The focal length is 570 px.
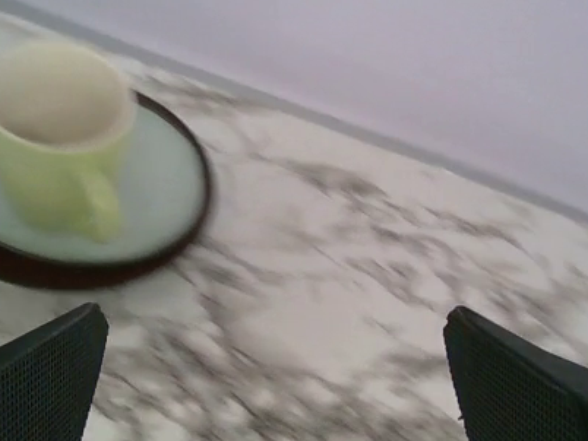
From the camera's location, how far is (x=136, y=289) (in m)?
0.394

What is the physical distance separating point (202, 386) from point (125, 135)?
0.166 meters

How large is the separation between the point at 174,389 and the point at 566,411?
1.008 feet

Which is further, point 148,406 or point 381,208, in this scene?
point 381,208

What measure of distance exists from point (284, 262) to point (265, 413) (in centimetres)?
12.7

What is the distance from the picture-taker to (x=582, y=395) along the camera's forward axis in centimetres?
8.7

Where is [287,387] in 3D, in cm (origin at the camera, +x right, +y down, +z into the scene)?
(-0.5, 11.5, 38.7)

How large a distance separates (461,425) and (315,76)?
1.172ft

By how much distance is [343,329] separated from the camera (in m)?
0.433

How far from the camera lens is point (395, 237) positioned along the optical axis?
516 millimetres

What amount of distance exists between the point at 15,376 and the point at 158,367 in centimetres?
27.8

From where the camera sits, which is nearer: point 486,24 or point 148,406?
point 148,406

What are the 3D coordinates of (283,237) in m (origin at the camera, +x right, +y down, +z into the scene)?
(-0.009, 0.014, 0.470)

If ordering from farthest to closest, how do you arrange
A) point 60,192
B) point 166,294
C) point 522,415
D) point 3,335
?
point 166,294 → point 3,335 → point 60,192 → point 522,415

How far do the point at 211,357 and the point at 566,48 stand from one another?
0.425 meters

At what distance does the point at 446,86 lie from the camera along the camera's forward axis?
0.579 meters

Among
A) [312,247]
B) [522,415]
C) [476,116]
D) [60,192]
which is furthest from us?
[476,116]

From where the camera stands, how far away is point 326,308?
0.440 meters

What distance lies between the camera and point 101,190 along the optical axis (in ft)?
0.995

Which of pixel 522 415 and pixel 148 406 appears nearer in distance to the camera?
pixel 522 415

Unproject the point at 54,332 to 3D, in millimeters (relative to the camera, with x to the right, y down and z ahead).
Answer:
(-50, 24, 119)

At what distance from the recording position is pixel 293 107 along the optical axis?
1.935 ft

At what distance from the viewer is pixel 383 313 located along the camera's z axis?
0.457m
